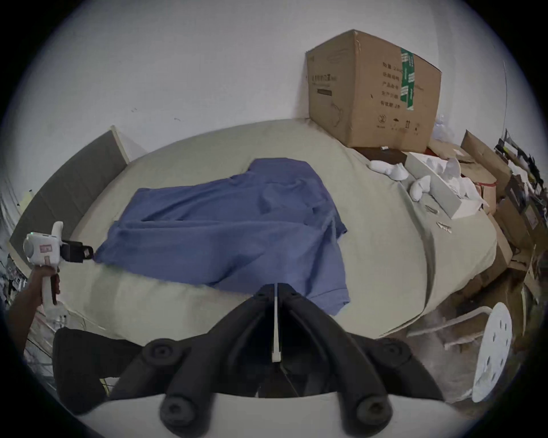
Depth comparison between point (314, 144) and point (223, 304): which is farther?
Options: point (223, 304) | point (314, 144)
point (314, 144)
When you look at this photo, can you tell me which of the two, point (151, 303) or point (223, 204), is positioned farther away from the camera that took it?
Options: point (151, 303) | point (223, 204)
point (223, 204)
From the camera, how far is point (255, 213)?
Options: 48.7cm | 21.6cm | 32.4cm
32.4cm
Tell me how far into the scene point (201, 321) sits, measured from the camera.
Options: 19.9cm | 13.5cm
19.9cm
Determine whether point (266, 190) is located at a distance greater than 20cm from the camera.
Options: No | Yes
Yes
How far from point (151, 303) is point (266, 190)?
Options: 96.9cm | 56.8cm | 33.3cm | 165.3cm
33.3cm
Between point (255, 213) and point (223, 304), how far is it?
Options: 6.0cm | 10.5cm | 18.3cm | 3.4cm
18.3cm
